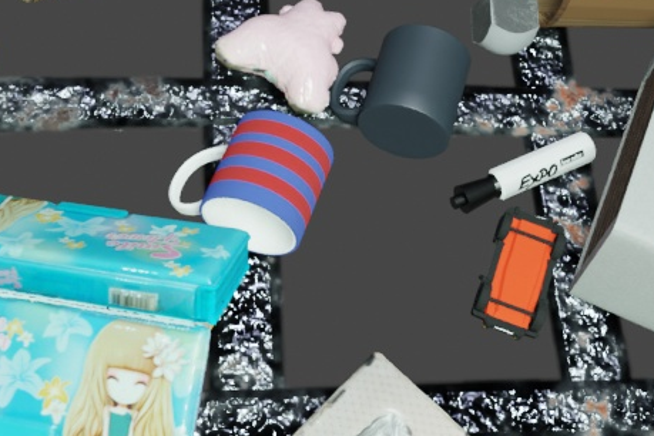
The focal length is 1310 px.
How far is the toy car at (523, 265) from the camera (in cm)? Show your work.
Edges: (535, 216), (502, 333)
True span ≈ 8.8 cm
Span in pixels = √((535 − 502)² + (333 − 216)²) = 122 px
Distance = focal length × true span / span in pixels = 1310 × 8.8 / 122 = 94.5 cm
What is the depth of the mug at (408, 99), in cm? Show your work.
Edges: (330, 90), (463, 90)
True span ≈ 10.3 cm
Span in pixels = 463 − 330 = 133 px
Distance = focal length × true span / span in pixels = 1310 × 10.3 / 133 = 101.5 cm
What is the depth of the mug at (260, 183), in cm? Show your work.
Edges: (178, 168), (303, 237)
True span ≈ 10.3 cm
Span in pixels = √((303 − 178)² + (237 − 168)²) = 143 px
Distance = focal length × true span / span in pixels = 1310 × 10.3 / 143 = 94.4 cm
